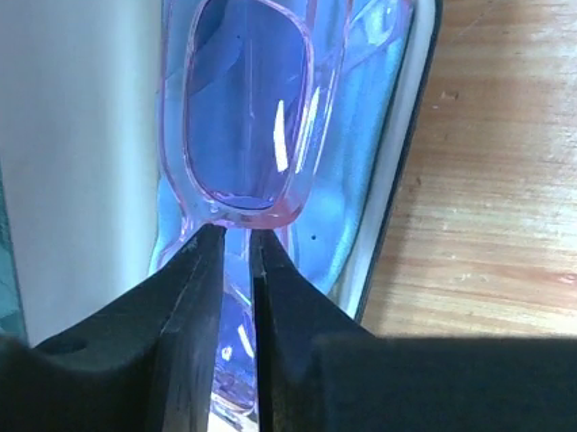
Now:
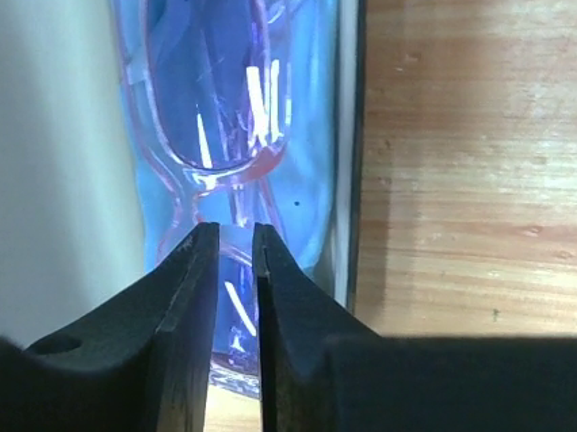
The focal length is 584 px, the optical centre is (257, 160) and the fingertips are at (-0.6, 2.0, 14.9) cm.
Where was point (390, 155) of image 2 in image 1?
[420, 192]
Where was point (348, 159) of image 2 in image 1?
[382, 201]
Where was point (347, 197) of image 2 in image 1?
[373, 236]
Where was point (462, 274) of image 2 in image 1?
[490, 316]
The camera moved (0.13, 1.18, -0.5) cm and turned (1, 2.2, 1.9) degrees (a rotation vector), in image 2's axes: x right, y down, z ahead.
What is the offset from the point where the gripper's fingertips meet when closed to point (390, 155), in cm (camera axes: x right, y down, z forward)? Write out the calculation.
Match in image 1: (420, 192)
Lens distortion: small
Corrected for the turn = (420, 192) rotated by (-1, -2.2, -1.9) degrees = (397, 197)
Disparity in y = 197 − 155 = 42 px
Pixels from centre = 197 − 160 = 37 px
Depth = (focal length × move down − pixels from centre × move ahead) ÷ disparity = (584 × 1.18 − 37 × (-0.5)) ÷ 42 = (689.12 − (-18.5)) ÷ 42 = 707.62 ÷ 42 = 16.8 cm
Right of the camera = (x − centre x) × depth ÷ focal length = (390 − 257) × 16.8 ÷ 584 = 3.8 cm
Down from the camera = (y − centre y) × depth ÷ focal length = (155 − 160) × 16.8 ÷ 584 = -0.1 cm
From the fingertips = (right, down, depth) − fingertips = (3.8, -0.1, 16.8) − (-0.6, 2.0, 14.9) = (4.4, -2.1, 1.9) cm
Between the fingers? no
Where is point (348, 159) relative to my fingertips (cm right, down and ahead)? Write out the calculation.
Match in image 1: (382, 201)
Lens distortion: small
Corrected for the turn = (382, 201) rotated by (-1, -2.2, -1.9) degrees = (360, 207)
Disparity in y = 207 − 159 = 48 px
Pixels from centre = 207 − 160 = 47 px
Depth = (focal length × move down − pixels from centre × move ahead) ÷ disparity = (584 × 1.18 − 47 × (-0.5)) ÷ 48 = (689.12 − (-23.5)) ÷ 48 = 712.62 ÷ 48 = 14.8 cm
Right of the camera = (x − centre x) × depth ÷ focal length = (348 − 257) × 14.8 ÷ 584 = 2.3 cm
Down from the camera = (y − centre y) × depth ÷ focal length = (159 − 160) × 14.8 ÷ 584 = 0.0 cm
From the fingertips = (right, down, depth) − fingertips = (2.3, 0.0, 14.8) − (-0.6, 2.0, 14.9) = (2.9, -2.0, -0.1) cm
Between the fingers? maybe
